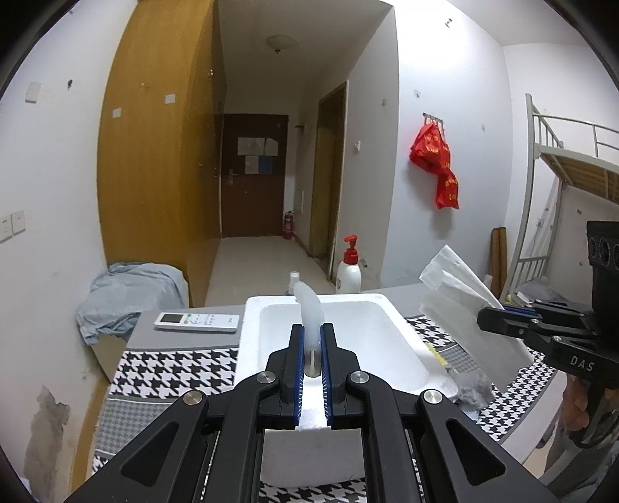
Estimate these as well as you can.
**Question:** What distance separates the spot at (499, 160) from the camera (m)?
**Answer:** 1.559 m

**Question:** What distance separates the spot at (177, 318) from the camera (m)?
**Answer:** 0.448 m

**Question:** What distance separates the spot at (488, 178) from the camera (m)?
**Answer:** 1.588 m

